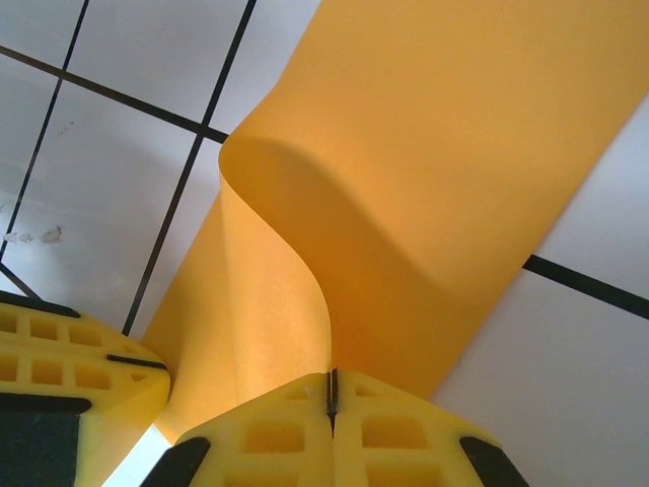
depth to the spot at <600, 410> - 89 mm
camera range to the spot at <593, 273> - 91 mm
farther of the spot at <92, 180> and the paper located at <446, 172> - the spot at <92, 180>
the spot at <86, 75> camera distance - 182 mm
the spot at <179, 21> vs the spot at <254, 341> closest - the spot at <254, 341>
